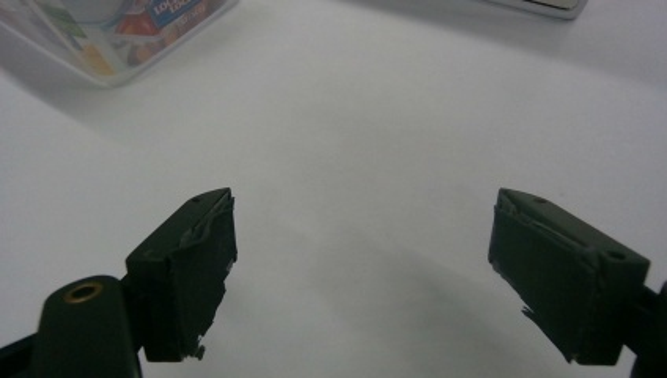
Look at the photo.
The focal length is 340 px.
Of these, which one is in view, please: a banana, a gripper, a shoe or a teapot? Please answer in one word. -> Gripper
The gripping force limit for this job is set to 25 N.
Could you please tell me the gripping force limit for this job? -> The gripping force limit is 25 N.
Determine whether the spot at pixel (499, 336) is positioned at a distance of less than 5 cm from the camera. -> No.
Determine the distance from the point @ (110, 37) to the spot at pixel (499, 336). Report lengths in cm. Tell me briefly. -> 22.6 cm or so.
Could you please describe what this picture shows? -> A gripper's two dark jaws are held open over a pale surface, with part of a clear plastic container with colourful printing at the top left and the edge of a silvery object at the top right.
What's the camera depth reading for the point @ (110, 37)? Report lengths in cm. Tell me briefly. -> I'd estimate 17.8 cm.
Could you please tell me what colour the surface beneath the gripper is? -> White or pale grey
